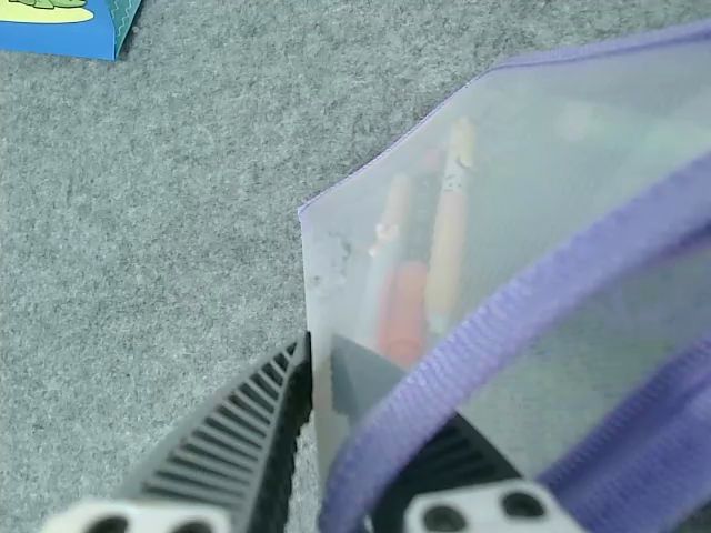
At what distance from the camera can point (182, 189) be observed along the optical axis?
0.32 meters

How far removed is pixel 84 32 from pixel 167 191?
0.14 m

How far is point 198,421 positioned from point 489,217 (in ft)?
0.58

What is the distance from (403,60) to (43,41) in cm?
27.3

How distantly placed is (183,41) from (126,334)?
0.20 m

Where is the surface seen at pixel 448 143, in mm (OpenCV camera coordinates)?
(49, -63, 256)

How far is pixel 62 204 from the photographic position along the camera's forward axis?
0.35m

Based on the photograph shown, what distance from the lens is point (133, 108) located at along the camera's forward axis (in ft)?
1.14

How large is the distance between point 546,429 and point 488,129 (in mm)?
143

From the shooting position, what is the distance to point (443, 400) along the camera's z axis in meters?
0.08

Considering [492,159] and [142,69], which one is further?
[142,69]

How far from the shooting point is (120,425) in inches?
11.77

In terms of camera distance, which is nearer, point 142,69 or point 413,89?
point 413,89

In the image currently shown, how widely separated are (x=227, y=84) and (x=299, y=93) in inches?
2.11

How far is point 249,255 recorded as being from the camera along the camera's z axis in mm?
294

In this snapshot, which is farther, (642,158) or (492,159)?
(492,159)

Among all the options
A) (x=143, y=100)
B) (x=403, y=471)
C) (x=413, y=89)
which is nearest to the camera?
(x=403, y=471)

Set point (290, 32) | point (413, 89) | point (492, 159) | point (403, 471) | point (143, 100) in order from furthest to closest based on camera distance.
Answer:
point (143, 100) > point (290, 32) > point (413, 89) > point (492, 159) > point (403, 471)

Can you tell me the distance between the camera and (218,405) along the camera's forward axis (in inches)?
3.88

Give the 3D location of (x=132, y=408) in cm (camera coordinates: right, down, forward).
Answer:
(-13.1, 8.4, 29.9)

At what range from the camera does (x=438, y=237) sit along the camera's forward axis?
245mm

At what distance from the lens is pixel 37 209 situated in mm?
357

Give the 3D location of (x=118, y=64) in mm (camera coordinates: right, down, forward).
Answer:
(-168, -144, 359)
